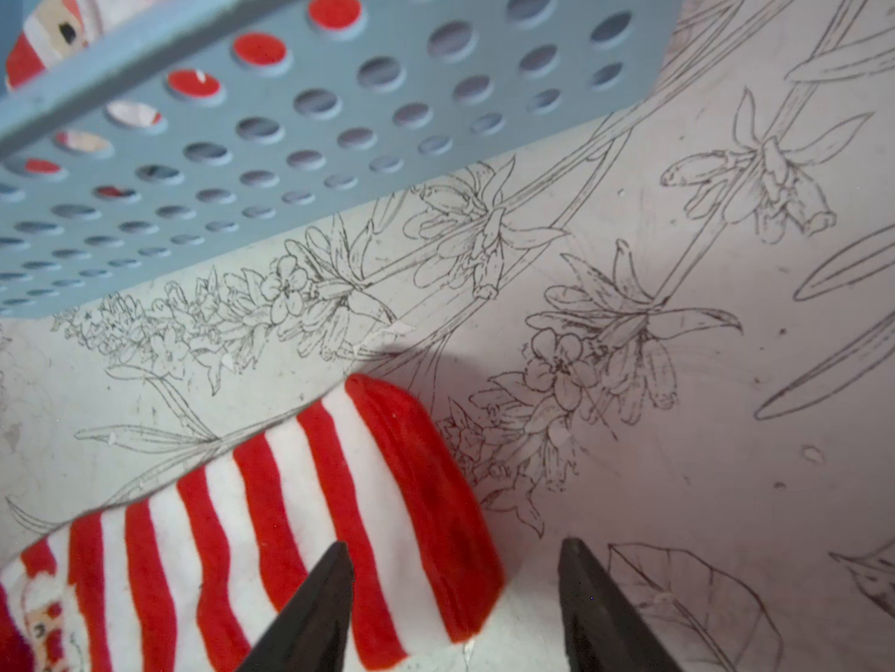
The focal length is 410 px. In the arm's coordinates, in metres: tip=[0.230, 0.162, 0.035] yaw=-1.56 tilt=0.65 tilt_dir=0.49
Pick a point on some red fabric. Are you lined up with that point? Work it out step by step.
Red fabric: pixel (375, 633)
Where the gripper would land if lowered straight down: (483, 532)
Offset right in the picture ≈ -0.033 m
Offset up in the picture ≈ -0.031 m
Picture right, in the arm's axes = (cos(yaw), sin(yaw)) = (cos(-1.56), sin(-1.56)) = (0.011, -1.000)
Picture up, in the arm's axes = (-sin(yaw), cos(yaw)) = (1.000, 0.011)
Move = offset right × picture right + offset up × picture up = -0.033 × (0.011, -1.000) + (-0.031) × (1.000, 0.011) = (-0.031, 0.033) m
New position = tip + move = (0.230, 0.162) + (-0.031, 0.033) = (0.199, 0.195) m
Distance to move = √((-0.031)² + 0.033²) = 0.045 m
Lined up (within 0.02 m)? 0.045 ≥ 0.02, so no
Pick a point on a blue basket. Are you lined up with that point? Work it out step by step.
Blue basket: pixel (455, 70)
Where the gripper would land if lowered straight down: (483, 532)
Offset right in the picture ≈ 0.006 m (as if seen from straight overhead; perspective puts the point's pixel left of the landing spot)
Offset up in the picture ≈ 0.099 m
Picture right, in the arm's axes = (cos(yaw), sin(yaw)) = (cos(-1.56), sin(-1.56)) = (0.011, -1.000)
Picture up, in the arm's axes = (-sin(yaw), cos(yaw)) = (1.000, 0.011)
Move = offset right × picture right + offset up × picture up = 0.006 × (0.011, -1.000) + 0.099 × (1.000, 0.011) = (0.099, -0.005) m
New position = tip + move = (0.230, 0.162) + (0.099, -0.005) = (0.329, 0.157) m
Distance to move = √(0.099² + (-0.005)²) = 0.099 m
Lined up (within 0.02 m)? 0.099 ≥ 0.02, so no
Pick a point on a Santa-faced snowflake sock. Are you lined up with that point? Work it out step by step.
Santa-faced snowflake sock: pixel (126, 613)
Where the gripper would land if lowered straight down: (483, 532)
Offset right in the picture ≈ -0.138 m
Offset up in the picture ≈ -0.044 m
Picture right, in the arm's axes = (cos(yaw), sin(yaw)) = (cos(-1.56), sin(-1.56)) = (0.011, -1.000)
Picture up, in the arm's axes = (-sin(yaw), cos(yaw)) = (1.000, 0.011)
Move = offset right × picture right + offset up × picture up = -0.138 × (0.011, -1.000) + (-0.044) × (1.000, 0.011) = (-0.046, 0.138) m
New position = tip + move = (0.230, 0.162) + (-0.046, 0.138) = (0.184, 0.300) m
Distance to move = √((-0.046)² + 0.138²) = 0.145 m
Lined up (within 0.02 m)? 0.145 ≥ 0.02, so no
